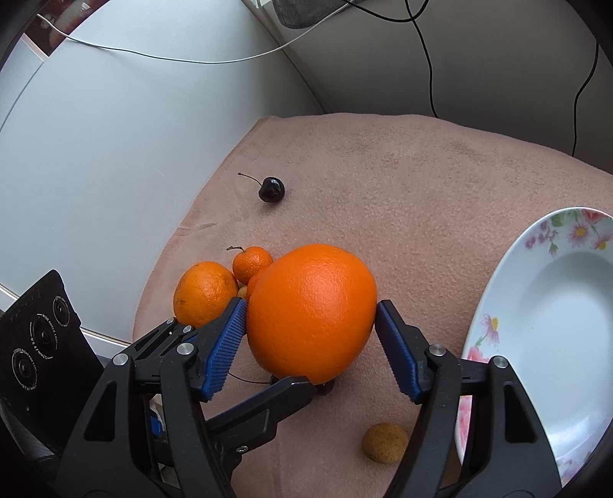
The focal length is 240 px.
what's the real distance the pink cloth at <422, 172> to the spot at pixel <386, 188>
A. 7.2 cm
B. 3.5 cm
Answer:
B
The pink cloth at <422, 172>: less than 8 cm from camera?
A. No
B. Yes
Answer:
A
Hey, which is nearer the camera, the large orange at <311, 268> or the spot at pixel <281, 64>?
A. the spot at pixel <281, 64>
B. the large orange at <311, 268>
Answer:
B
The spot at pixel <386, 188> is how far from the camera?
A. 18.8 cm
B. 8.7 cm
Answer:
A
